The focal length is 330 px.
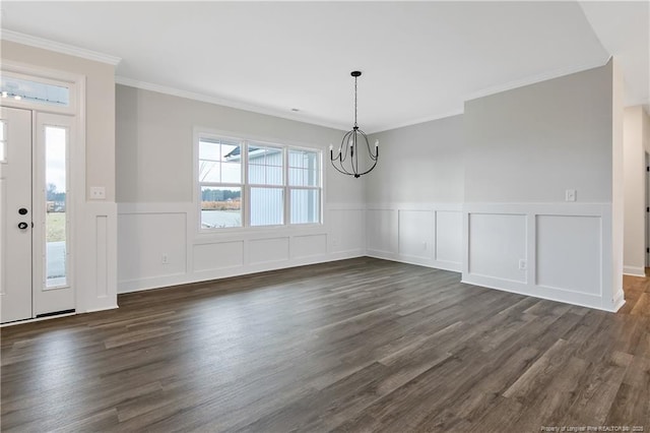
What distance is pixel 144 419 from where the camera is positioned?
176 centimetres

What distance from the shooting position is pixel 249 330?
9.87 ft

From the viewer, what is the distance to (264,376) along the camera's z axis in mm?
2209

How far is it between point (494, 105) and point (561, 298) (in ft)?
8.51

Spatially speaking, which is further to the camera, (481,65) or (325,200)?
(325,200)

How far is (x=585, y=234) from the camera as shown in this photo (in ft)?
12.2

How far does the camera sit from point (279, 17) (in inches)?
109

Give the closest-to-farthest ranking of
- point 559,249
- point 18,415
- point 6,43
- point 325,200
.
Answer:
point 18,415, point 6,43, point 559,249, point 325,200

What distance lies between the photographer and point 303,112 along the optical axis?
5.70 m

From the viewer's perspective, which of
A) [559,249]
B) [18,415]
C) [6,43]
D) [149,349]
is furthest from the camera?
[559,249]

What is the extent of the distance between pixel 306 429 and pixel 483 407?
3.37 ft

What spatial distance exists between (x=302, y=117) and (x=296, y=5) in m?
3.42

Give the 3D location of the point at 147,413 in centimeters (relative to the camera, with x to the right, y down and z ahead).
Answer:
(-98, 108, 181)

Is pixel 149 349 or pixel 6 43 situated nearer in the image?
pixel 149 349

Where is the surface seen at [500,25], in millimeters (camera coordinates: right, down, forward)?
(1532, -1666, 2871)

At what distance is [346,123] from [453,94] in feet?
7.51

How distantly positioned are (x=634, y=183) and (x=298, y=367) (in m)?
6.12

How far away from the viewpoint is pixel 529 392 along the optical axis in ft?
6.66

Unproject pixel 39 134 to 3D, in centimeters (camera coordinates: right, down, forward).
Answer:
(-284, -81, 327)

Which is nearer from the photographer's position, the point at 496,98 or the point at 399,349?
the point at 399,349

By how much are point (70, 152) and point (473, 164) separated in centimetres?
496

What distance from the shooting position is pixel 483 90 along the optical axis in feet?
14.7

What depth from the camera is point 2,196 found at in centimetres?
311
